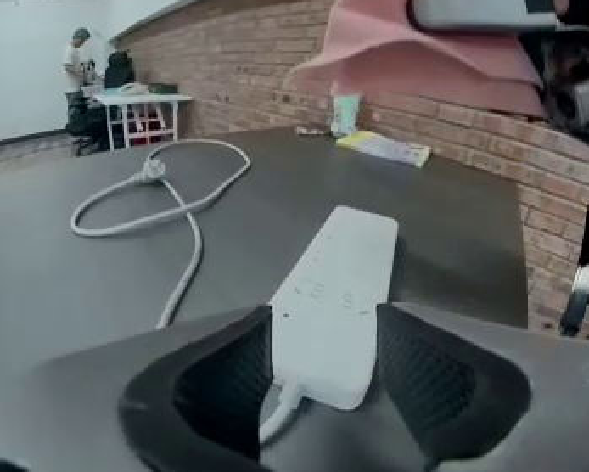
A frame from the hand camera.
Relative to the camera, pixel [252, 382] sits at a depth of 11.2 centimetres.
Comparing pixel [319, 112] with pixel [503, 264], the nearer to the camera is pixel [503, 264].
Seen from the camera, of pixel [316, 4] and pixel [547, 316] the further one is pixel [316, 4].
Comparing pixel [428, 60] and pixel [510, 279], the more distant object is pixel [510, 279].
